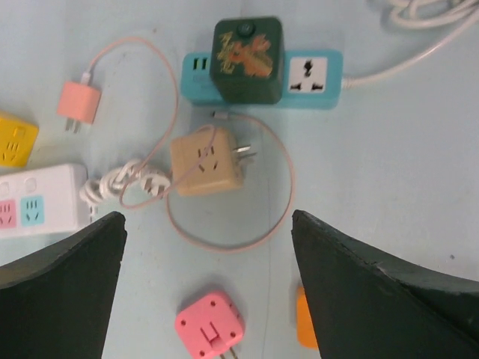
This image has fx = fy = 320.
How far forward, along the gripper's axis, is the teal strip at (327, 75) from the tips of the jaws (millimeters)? Close to 183 millimeters.
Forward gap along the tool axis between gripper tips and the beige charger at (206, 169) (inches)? 4.5 inches more.
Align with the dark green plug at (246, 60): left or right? My answer: right.
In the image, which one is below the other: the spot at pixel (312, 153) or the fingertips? In the image, the fingertips are below the spot at pixel (312, 153).
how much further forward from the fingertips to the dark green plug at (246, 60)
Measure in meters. 0.155 meters forward.
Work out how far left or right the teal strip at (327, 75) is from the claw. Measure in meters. Estimate: 0.110 meters to the right.
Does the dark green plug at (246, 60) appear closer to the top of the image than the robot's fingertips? Yes.
